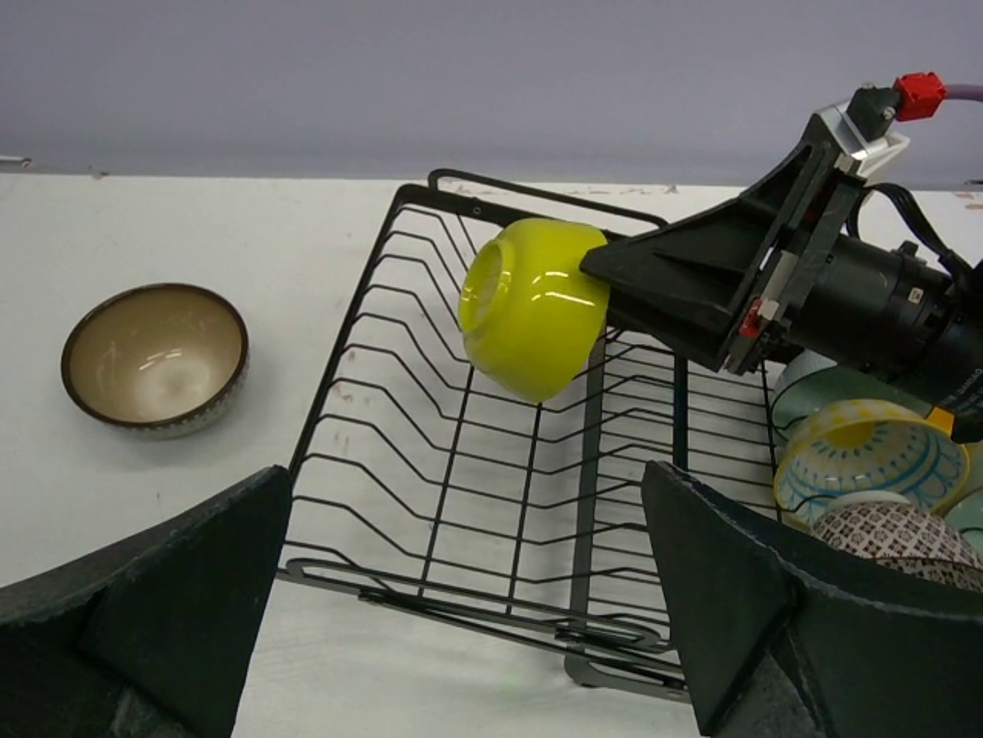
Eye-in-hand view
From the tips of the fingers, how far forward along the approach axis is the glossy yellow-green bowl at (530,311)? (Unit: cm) 15.0cm
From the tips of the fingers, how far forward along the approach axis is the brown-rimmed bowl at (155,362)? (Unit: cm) 21.4cm
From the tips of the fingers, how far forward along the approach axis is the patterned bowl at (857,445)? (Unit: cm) 18.0cm
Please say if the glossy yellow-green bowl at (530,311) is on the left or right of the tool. Right
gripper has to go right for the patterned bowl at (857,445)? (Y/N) Y
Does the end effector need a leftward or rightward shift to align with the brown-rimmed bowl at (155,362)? Left
